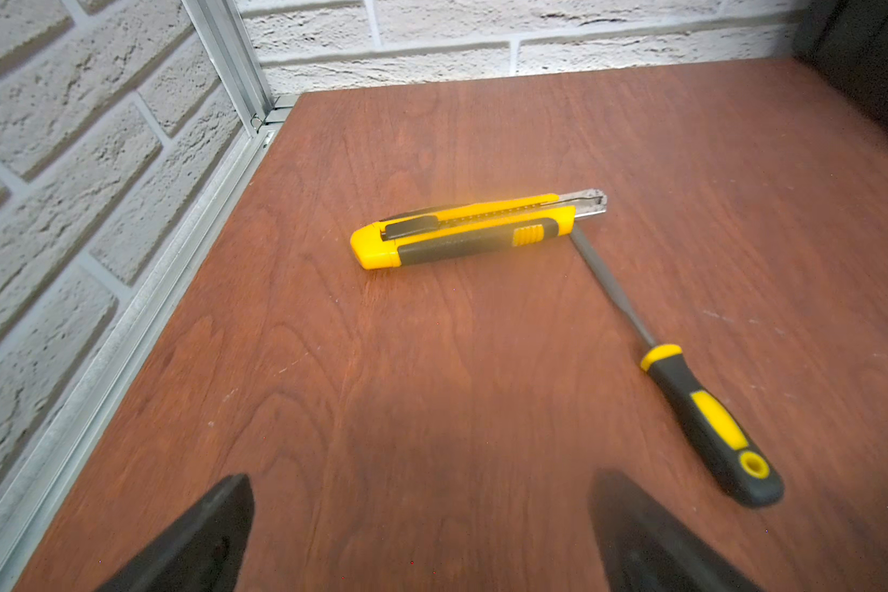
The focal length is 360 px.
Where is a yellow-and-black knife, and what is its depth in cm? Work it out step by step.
Position in the image: (445, 231)
Edges: (352, 247), (606, 206)
Apparent size = sqrt((606 - 352)^2 + (247 - 206)^2) = 257 px
True size: about 15.7 cm
Distance from the camera = focal length * true size / apparent size = 360 * 15.7 / 257 = 22.0 cm
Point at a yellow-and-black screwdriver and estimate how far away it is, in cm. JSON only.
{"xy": [740, 467], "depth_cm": 13.0}
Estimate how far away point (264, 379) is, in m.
0.197
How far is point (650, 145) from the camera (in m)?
0.272
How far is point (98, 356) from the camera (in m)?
0.267
